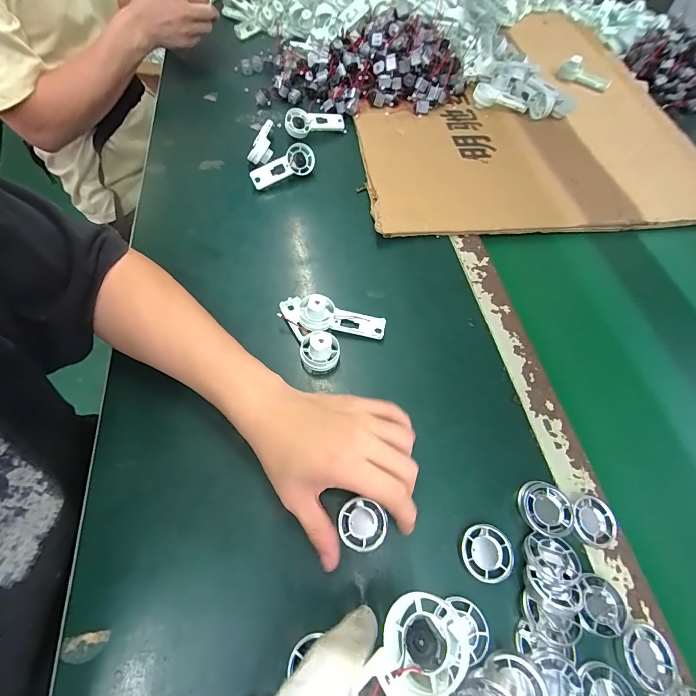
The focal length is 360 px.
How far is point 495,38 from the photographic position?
0.666m

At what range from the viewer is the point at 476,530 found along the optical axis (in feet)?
0.946

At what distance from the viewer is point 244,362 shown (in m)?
0.308

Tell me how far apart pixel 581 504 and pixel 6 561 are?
0.464 m

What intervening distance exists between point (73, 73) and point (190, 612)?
0.768 metres

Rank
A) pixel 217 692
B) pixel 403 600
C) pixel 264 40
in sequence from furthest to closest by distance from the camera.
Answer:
pixel 264 40
pixel 217 692
pixel 403 600

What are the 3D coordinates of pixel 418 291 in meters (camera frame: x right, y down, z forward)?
(0.082, -0.066, 0.416)

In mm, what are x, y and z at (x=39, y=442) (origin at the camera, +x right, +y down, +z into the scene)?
(-256, 78, 297)

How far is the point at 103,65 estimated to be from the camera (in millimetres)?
586

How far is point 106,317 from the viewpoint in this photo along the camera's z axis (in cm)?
32.0

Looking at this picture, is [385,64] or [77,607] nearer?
[77,607]

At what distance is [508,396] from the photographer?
1.188ft

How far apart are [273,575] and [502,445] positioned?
227 millimetres

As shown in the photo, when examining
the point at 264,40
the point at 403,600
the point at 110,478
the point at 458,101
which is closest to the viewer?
the point at 403,600

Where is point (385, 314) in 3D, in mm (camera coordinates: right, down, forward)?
(41, -37, 394)

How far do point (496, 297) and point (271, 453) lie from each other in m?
0.311

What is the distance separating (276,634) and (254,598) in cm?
2.8

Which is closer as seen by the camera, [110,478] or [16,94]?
[110,478]

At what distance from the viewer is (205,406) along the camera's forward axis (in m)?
0.327

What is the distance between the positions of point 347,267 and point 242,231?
0.139 m

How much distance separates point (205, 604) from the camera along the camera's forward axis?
26.7 cm

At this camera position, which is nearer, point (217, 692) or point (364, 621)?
point (364, 621)

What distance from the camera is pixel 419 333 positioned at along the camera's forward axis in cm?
38.8
